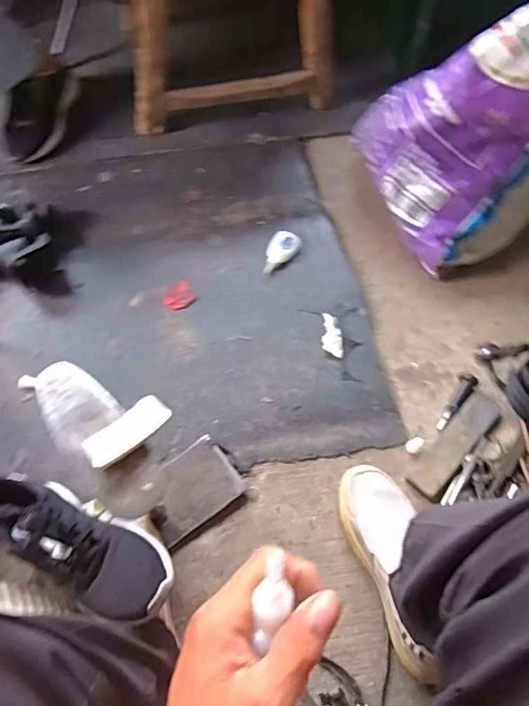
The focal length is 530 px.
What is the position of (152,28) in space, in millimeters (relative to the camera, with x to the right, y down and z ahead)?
(-175, -509, 829)

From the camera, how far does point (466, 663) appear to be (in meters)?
0.321

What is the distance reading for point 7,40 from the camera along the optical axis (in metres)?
0.863

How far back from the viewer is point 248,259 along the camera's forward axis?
901 millimetres

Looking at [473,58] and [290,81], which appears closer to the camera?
[473,58]

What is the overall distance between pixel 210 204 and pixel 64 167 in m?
0.265

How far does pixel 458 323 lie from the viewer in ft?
2.895

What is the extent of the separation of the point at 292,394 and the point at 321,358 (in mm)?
78

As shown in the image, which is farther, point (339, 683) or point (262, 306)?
point (262, 306)

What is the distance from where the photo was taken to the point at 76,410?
43.8cm

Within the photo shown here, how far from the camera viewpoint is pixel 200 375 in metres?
0.812

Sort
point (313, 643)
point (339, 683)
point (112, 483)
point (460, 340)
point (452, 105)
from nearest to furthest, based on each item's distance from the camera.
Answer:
point (313, 643) < point (112, 483) < point (339, 683) < point (452, 105) < point (460, 340)

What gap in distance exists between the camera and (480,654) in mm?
312

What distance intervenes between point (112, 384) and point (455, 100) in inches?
25.18

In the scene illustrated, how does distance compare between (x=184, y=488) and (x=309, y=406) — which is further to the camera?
(x=309, y=406)

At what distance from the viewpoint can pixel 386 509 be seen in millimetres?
692

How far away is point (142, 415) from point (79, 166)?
0.674 metres

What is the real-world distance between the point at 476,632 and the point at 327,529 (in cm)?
42.6

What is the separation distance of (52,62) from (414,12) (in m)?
0.652

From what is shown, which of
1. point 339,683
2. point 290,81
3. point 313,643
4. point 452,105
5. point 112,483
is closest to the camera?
point 313,643

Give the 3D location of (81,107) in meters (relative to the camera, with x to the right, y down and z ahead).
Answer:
(-0.335, -0.448, 0.966)

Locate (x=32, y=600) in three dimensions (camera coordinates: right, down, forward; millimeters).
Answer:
(-269, 287, 614)

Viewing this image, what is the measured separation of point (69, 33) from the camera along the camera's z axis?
999mm
